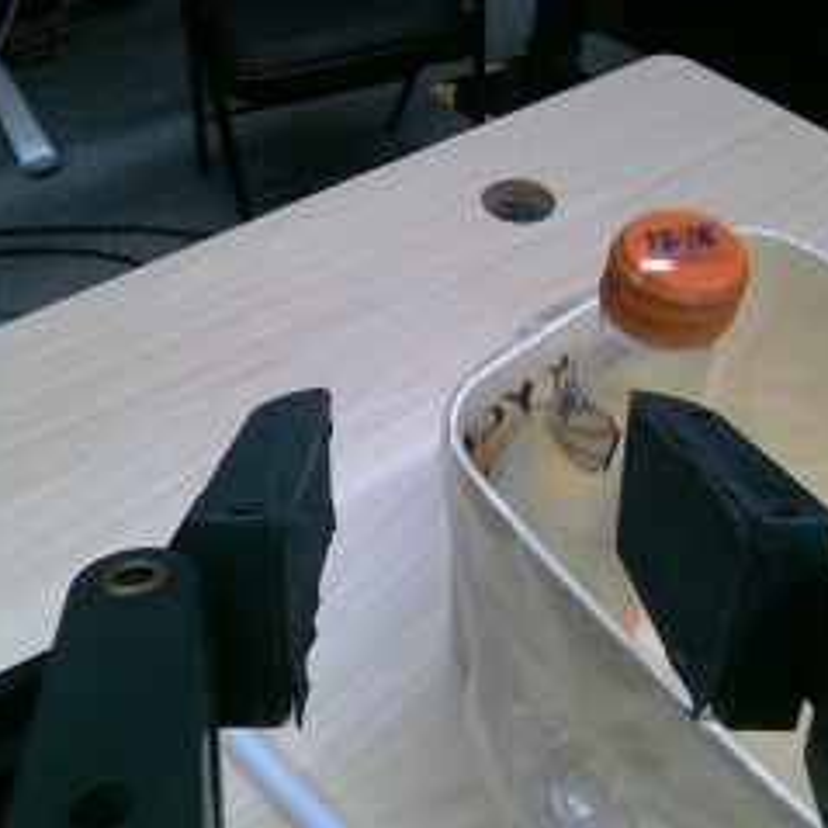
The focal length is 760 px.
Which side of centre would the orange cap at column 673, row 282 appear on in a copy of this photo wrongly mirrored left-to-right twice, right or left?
right
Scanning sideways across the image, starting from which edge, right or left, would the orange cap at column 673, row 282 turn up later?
left
